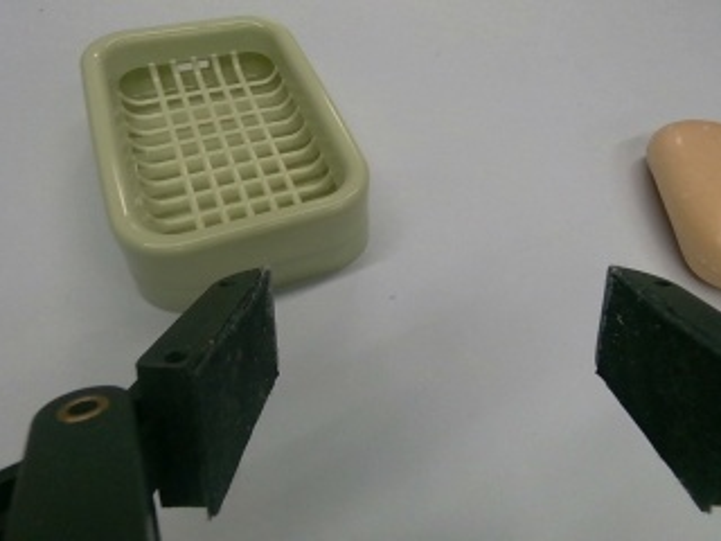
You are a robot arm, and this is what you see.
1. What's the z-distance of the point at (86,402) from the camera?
The camera is 0.068 m from the point at (86,402).
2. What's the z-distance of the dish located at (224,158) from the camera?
The camera is 0.197 m from the dish located at (224,158).
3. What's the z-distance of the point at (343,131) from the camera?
The camera is 0.184 m from the point at (343,131).
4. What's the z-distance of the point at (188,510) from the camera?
The camera is 0.139 m from the point at (188,510).
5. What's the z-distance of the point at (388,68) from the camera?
The camera is 0.261 m from the point at (388,68).
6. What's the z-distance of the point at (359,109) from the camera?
The camera is 0.241 m from the point at (359,109).
